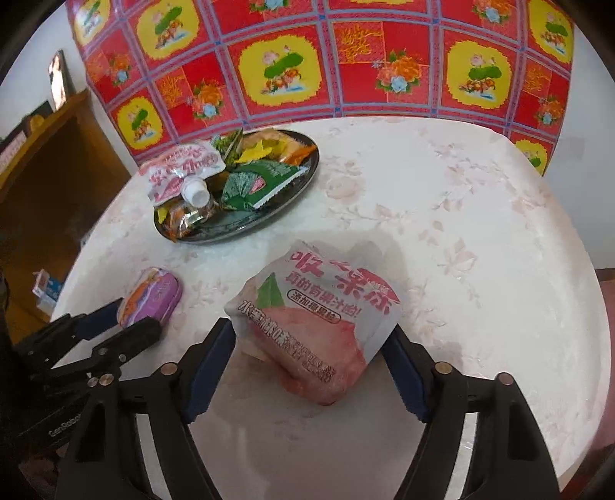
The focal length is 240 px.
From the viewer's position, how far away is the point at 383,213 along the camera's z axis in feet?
0.55

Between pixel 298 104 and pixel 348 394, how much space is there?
355 mm

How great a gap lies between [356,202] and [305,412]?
0.15 m

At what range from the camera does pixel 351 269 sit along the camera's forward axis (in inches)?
4.54

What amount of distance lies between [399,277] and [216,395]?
13.1cm

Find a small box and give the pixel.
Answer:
[46,287]

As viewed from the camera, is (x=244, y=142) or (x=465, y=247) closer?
(x=465, y=247)

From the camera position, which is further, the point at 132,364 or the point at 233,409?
the point at 132,364

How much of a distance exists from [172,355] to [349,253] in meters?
0.14

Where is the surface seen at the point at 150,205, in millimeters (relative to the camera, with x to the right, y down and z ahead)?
(-203, -66, 248)

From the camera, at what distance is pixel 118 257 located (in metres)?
0.20

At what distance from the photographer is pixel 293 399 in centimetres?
10.7

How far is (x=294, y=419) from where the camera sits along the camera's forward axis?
100mm

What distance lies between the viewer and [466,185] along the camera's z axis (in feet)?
0.55

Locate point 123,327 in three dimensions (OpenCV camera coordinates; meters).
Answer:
(-0.139, 0.053, 0.132)

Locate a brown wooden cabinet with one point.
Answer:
(50, 181)

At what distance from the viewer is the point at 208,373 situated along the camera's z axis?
0.256 ft

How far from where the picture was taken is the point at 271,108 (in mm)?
305

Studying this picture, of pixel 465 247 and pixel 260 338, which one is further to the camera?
pixel 465 247

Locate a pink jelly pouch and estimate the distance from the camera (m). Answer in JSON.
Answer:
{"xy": [311, 319], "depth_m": 0.100}
